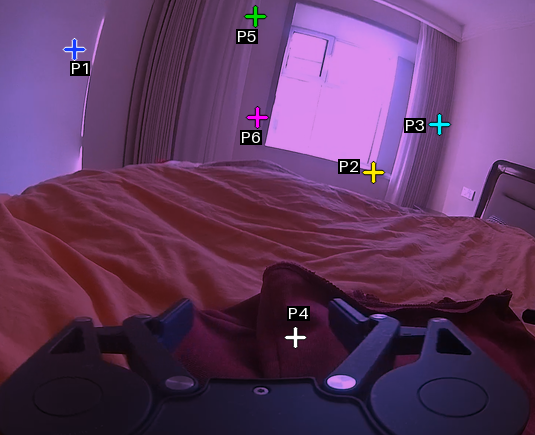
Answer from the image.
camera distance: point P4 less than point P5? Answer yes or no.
yes
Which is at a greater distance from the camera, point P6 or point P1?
point P6
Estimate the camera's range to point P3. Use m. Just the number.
2.39
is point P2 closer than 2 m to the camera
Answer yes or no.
no
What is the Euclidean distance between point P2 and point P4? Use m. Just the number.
2.85
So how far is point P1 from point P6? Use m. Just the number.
1.77
